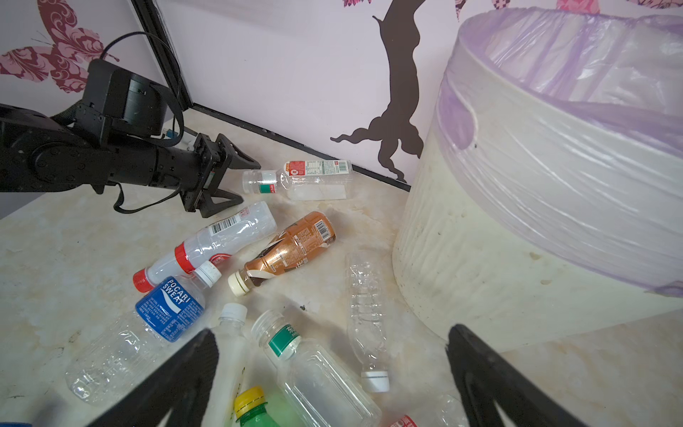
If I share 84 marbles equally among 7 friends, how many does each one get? Each friend gets 12 marbles.
Which one is more distant from the lens: the point at (216, 248) or the point at (440, 198)? The point at (216, 248), by depth.
Estimate the camera's range to the point at (302, 75). The depth is 50.2 cm.
which is deeper the point at (211, 325) or the cream bin at (518, 240) The point at (211, 325) is further away.
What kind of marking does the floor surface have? The floor has a mottled, marble-like pattern in beige tones.
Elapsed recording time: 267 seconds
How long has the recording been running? 267 seconds
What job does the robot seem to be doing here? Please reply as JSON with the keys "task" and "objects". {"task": "picking up bottles from the floor, probably to put them in the bin", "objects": ["plastic bottles", "lined bin", "robot arm"]}
Tell me the distance between the camera and the point at (80, 353). It's about 30.0 cm away.
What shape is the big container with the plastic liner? It is round, like a wide cylinder.
